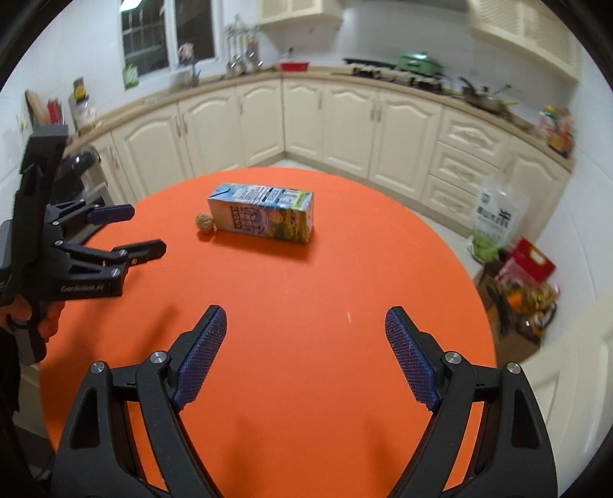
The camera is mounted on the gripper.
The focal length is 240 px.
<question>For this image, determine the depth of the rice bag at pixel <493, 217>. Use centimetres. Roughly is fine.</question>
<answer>97 cm</answer>
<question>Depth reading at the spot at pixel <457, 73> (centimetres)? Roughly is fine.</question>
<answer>110 cm</answer>
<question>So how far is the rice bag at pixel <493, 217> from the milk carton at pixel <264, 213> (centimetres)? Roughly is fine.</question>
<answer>130 cm</answer>
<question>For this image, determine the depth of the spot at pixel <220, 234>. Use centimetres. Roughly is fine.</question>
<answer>27 cm</answer>
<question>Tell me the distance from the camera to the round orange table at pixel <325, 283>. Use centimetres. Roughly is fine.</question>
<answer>22 cm</answer>
